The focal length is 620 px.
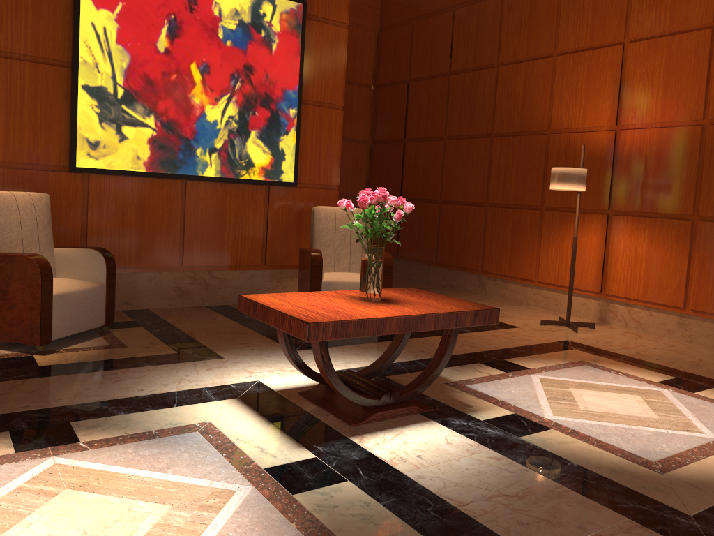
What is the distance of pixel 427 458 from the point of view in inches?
102

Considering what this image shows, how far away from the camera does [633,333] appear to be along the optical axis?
18.3 feet

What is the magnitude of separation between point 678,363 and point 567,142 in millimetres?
2601

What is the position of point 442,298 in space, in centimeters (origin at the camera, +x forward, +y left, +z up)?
(348, -48, -31)

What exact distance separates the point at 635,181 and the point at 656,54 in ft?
3.73

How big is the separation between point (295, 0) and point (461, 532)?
4953mm

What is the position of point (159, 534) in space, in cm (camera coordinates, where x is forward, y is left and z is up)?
(191, 61, -90)

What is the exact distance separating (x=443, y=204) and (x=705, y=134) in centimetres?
322

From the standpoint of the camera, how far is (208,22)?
527 cm

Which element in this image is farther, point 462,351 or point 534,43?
point 534,43

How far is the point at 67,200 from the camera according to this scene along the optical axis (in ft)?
15.9

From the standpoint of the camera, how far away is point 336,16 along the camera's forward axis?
6.05m

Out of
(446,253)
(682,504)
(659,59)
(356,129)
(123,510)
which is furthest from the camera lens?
(356,129)

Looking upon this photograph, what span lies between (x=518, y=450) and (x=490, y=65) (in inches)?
214

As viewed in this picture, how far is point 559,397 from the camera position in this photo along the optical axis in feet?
11.6

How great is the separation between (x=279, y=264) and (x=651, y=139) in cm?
360

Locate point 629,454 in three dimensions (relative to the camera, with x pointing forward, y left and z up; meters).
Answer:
(2.77, -1.22, -0.95)

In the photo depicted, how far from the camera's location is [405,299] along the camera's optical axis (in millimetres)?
3376

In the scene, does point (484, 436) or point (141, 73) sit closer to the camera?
point (484, 436)

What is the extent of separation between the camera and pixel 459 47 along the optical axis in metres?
7.60

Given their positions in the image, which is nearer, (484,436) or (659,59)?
(484,436)

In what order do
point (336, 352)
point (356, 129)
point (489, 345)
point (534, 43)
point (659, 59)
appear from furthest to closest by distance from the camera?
point (356, 129)
point (534, 43)
point (659, 59)
point (489, 345)
point (336, 352)

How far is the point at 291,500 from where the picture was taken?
2.17m
